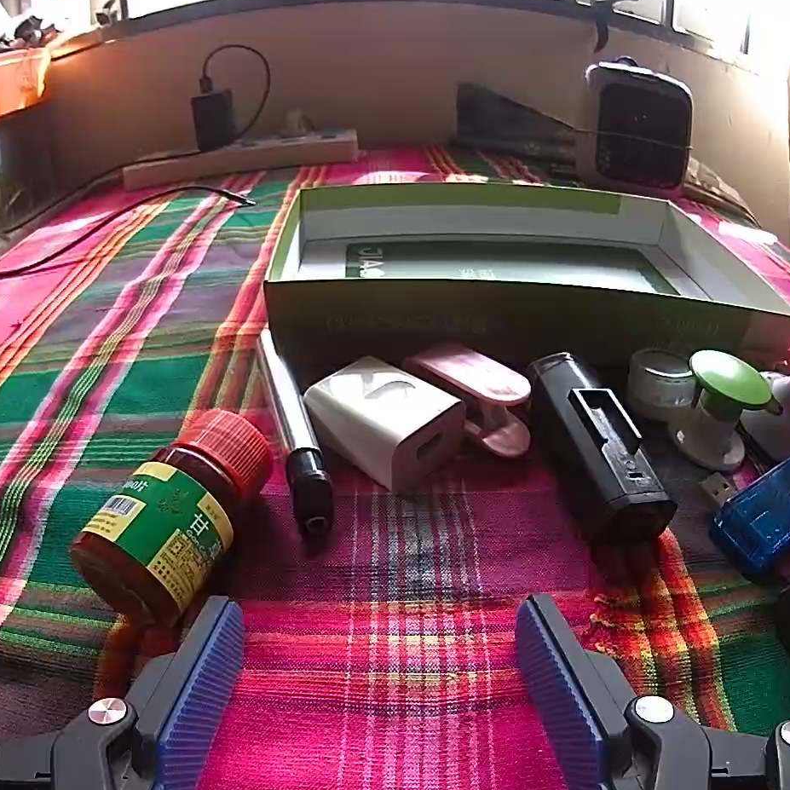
Prompt: Suppose two grippers wait at opposite side edges of the image. Which one, right or left, has the shorter reach to the green-topped knob near [724, 404]?
A) left
B) right
Response: B)

Prompt: If depth is the z coordinate along the optical axis, pointing away from the lens, is the depth of the blue USB module near [771, 515] higher than that of the power strip near [243, 157]?
A) yes
B) no
Response: B)

Prompt: Would pulling the pen near [298, 438] toward the pink clip near [481, 395] mean dragging it to the left in the image?
A) yes
B) no
Response: B)

Prompt: To make 'the pen near [298, 438] is ___ the camera than the power strip near [243, 157]' true, which would you put in the blank, closer to or farther from?
A) closer to
B) farther from
Response: A)

Prompt: If you traced a finger across the picture starting from its left side, would it hit the red cap near [228, 452] after the white charger near [388, 421]?
A) no
B) yes
Response: A)

Prompt: If objects were handed over in order from the top of the image to the bottom, which of the power strip near [243, 157] or the green-topped knob near [724, 404] would be handed over last?
A) the power strip
B) the green-topped knob
Response: B)

